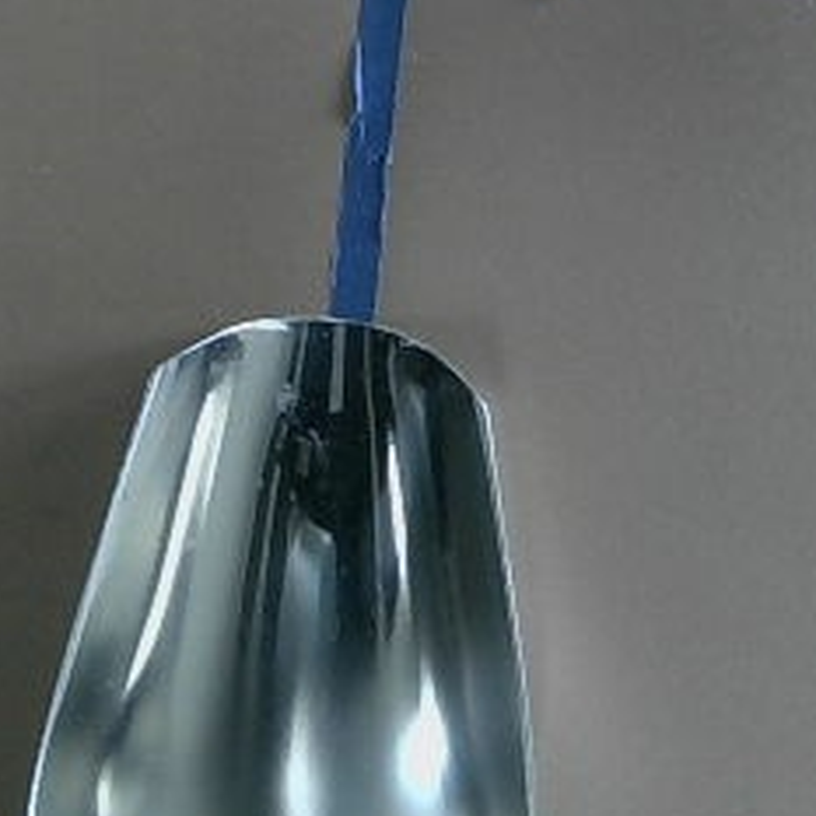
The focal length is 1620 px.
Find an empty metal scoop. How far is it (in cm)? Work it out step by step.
Position in the image: (288, 733)
Edge pixels: (61, 675), (523, 675)
Apparent size = 523 − 61 = 462 px
Actual size ≈ 9.3 cm
Distance from the camera = focal length × actual size / apparent size = 1620 × 9.3 / 462 = 32.6 cm
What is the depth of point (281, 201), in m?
0.357
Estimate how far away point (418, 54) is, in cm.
35.5
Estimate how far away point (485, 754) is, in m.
0.326
